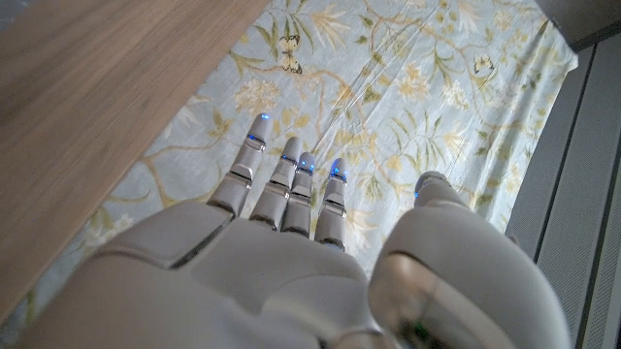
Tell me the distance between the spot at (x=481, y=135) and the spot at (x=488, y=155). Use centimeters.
Around 5.6 cm
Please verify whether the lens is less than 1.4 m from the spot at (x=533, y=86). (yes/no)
Yes
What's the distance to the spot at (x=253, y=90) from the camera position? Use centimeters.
Around 44.0 cm
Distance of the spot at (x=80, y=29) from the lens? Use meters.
Around 0.181 m
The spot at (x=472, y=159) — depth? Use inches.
Around 23.3 in
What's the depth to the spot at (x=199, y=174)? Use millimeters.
Around 399 mm
